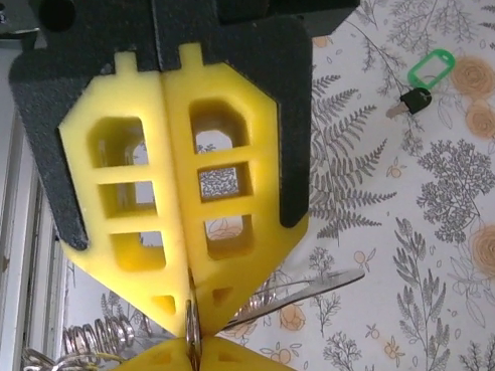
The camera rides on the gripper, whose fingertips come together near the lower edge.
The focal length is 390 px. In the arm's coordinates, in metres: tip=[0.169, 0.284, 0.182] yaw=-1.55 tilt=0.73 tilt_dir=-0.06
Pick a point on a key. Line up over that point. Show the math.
Key: pixel (416, 100)
Spot straight below the gripper: (173, 337)
Gap right in the picture ≈ 0.192 m
Gap up in the picture ≈ 0.175 m
Picture right, in the arm's axes = (cos(yaw), sin(yaw)) = (cos(-1.55), sin(-1.55)) = (0.021, -1.000)
Picture up, in the arm's axes = (-sin(yaw), cos(yaw)) = (1.000, 0.021)
Move = gap right × picture right + gap up × picture up = 0.192 × (0.021, -1.000) + 0.175 × (1.000, 0.021) = (0.179, -0.188) m
Goal = tip + move = (0.169, 0.284) + (0.179, -0.188) = (0.348, 0.096) m
Distance to move = √(0.179² + (-0.188)²) = 0.260 m
Lined up already (within 0.02 m)? 0.260 ≥ 0.02, so no
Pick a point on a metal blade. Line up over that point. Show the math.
Metal blade: pixel (333, 281)
Spot straight below the gripper: (173, 337)
Gap right in the picture ≈ 0.110 m
Gap up in the picture ≈ 0.036 m
Picture right, in the arm's axes = (cos(yaw), sin(yaw)) = (cos(-1.55), sin(-1.55)) = (0.021, -1.000)
Picture up, in the arm's axes = (-sin(yaw), cos(yaw)) = (1.000, 0.021)
Move = gap right × picture right + gap up × picture up = 0.110 × (0.021, -1.000) + 0.036 × (1.000, 0.021) = (0.038, -0.109) m
Goal = tip + move = (0.169, 0.284) + (0.038, -0.109) = (0.207, 0.175) m
Distance to move = √(0.038² + (-0.109)²) = 0.115 m
Lined up already (within 0.02 m)? 0.115 ≥ 0.02, so no
